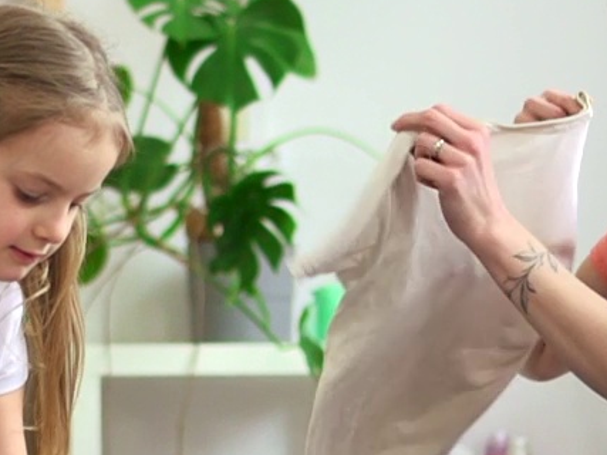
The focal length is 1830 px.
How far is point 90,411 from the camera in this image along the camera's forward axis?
3.84m

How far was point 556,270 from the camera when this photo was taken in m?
1.84

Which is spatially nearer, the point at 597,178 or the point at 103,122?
the point at 103,122

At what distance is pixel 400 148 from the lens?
6.96 ft

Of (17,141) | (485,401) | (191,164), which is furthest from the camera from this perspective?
(191,164)

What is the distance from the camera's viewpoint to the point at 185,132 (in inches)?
165

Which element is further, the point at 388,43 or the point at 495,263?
the point at 388,43

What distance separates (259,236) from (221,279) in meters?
0.18

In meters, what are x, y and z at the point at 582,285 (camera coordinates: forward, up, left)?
(1.82, -0.06, -0.28)

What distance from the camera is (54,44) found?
162cm

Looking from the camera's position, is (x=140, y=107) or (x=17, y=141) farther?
(x=140, y=107)

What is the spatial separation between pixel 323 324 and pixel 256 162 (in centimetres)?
53

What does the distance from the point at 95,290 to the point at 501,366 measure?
2.07m

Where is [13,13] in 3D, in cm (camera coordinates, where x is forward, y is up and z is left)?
(166, 19, 26)

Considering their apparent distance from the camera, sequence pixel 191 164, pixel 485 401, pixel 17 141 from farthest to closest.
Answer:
pixel 191 164, pixel 485 401, pixel 17 141

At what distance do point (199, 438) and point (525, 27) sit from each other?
125 cm

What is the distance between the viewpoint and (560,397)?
436 cm

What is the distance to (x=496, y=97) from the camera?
439 centimetres

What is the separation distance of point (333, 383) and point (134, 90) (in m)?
2.06

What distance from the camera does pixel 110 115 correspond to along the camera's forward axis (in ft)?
5.34

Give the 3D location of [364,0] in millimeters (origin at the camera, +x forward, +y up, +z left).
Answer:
(4350, 533, -144)

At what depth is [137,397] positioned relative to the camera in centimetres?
422

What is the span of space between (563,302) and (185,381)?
98.0 inches
